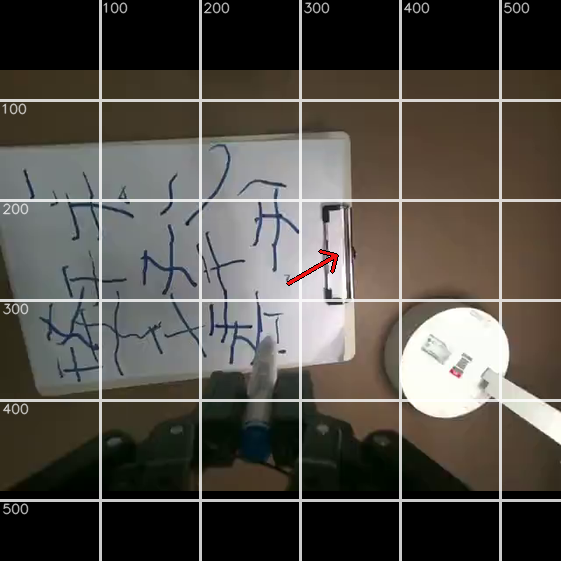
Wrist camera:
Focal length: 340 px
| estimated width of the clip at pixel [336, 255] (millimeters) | 30 |
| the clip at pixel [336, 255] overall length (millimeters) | 97 |
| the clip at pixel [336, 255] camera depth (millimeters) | 322 |
